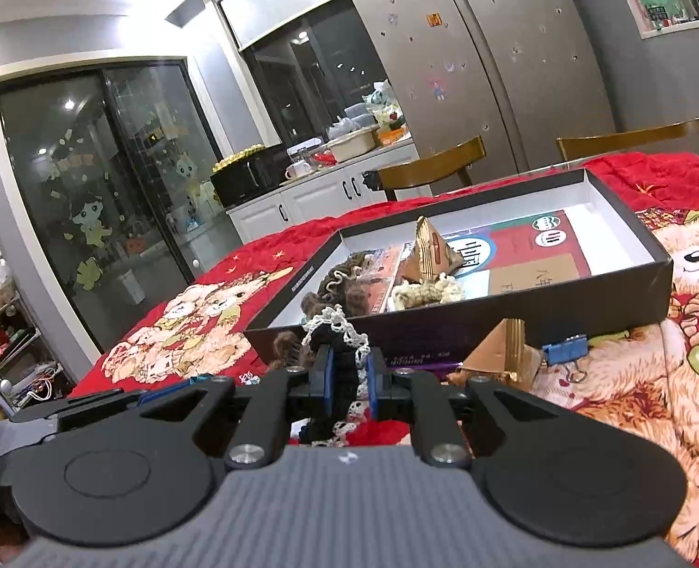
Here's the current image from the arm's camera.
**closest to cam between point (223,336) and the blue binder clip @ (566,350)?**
the blue binder clip @ (566,350)

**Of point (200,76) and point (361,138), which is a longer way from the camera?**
point (200,76)

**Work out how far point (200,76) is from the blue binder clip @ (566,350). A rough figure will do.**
approximately 288 centimeters

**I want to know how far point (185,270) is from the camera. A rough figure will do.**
approximately 198 centimeters

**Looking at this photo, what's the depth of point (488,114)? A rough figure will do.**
approximately 120 centimeters

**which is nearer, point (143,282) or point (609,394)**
point (609,394)

